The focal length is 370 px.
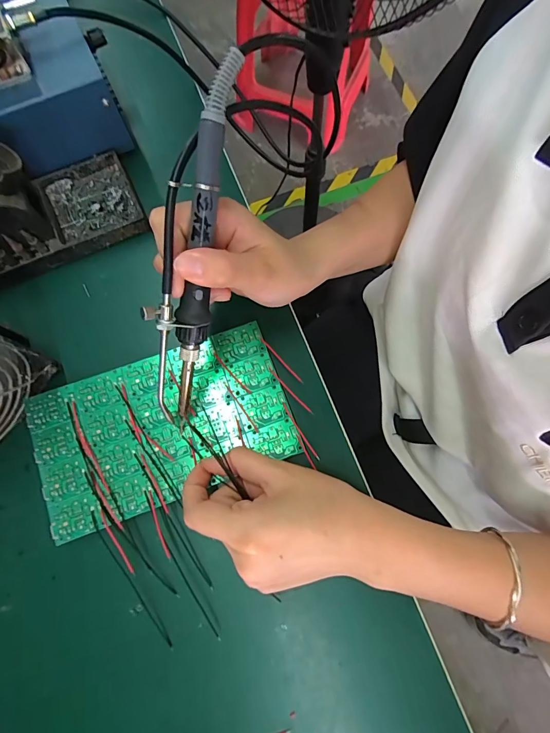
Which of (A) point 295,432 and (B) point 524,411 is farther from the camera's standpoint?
(A) point 295,432

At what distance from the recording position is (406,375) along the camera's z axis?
355 mm

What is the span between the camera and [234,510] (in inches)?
8.00

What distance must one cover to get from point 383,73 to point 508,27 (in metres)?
1.435

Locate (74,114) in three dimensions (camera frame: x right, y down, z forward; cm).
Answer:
(-15.2, -19.1, 28.0)

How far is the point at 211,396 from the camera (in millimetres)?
265

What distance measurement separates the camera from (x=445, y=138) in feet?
0.829

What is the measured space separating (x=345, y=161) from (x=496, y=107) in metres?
1.181

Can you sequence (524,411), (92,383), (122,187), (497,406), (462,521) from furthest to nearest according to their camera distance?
(462,521), (122,187), (92,383), (497,406), (524,411)

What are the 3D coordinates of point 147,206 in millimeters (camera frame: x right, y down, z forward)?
(-116, -145, 336)

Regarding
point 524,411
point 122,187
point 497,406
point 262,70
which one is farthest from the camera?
point 262,70

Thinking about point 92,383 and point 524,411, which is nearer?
point 524,411

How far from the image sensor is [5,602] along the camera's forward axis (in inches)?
9.64

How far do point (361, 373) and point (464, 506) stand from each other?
0.554 feet

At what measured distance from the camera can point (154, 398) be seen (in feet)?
0.868

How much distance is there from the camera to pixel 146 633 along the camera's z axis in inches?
9.43

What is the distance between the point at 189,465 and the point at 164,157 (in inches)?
10.87

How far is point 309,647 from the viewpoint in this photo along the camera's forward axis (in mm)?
239

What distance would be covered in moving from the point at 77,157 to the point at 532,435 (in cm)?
39.4

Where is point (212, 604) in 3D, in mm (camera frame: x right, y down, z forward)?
(-41, 156, 242)

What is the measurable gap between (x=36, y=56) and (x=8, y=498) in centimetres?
32.0

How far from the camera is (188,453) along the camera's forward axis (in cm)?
25.5

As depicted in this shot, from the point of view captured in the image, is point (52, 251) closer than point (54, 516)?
No
